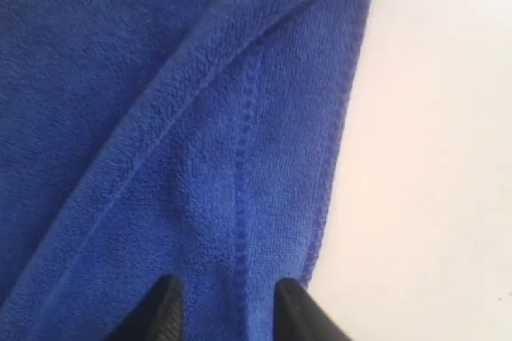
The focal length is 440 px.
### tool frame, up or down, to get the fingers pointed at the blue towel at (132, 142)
up

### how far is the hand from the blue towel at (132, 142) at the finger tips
7 cm

